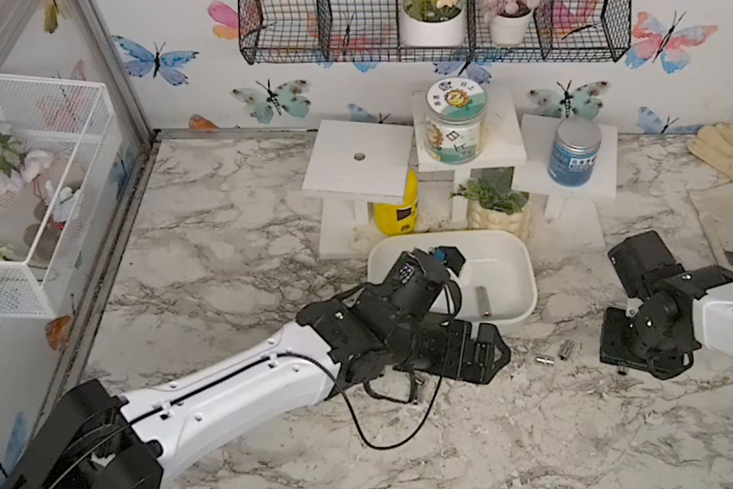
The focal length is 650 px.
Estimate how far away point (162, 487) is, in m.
0.456
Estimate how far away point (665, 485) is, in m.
0.836
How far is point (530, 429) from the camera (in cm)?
88.5
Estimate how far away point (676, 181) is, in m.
1.167
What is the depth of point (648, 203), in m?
1.136
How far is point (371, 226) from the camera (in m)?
1.079
